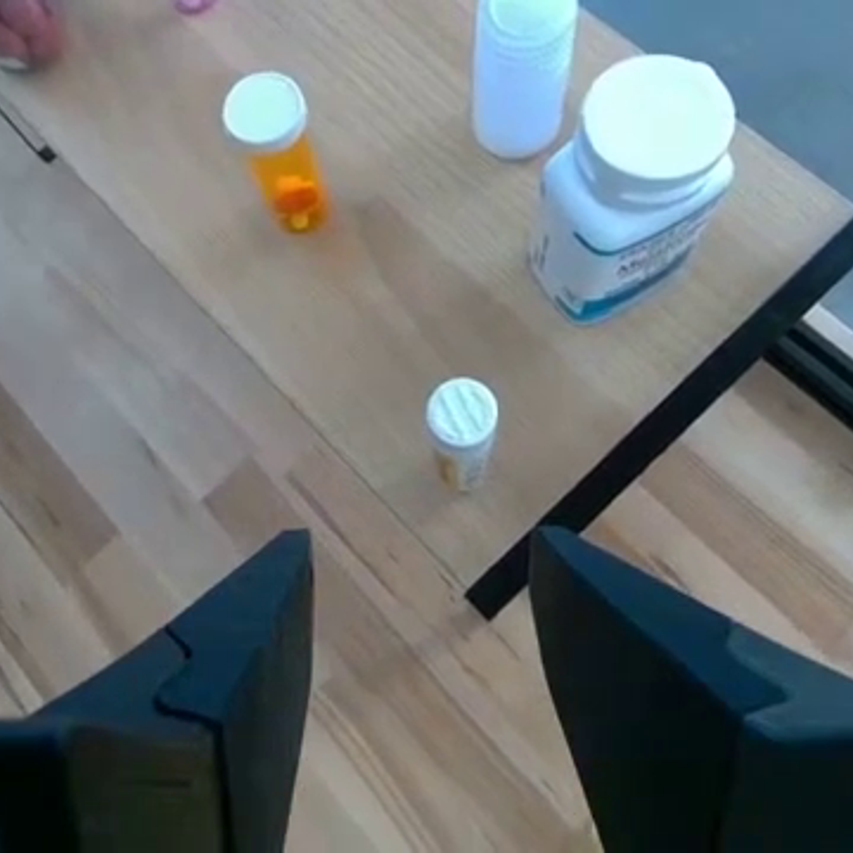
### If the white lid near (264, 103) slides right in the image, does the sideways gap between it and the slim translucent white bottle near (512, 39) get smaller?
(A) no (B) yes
B

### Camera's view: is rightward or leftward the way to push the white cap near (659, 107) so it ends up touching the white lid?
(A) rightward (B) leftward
B

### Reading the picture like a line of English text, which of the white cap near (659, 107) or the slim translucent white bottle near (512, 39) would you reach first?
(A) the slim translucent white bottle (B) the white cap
A

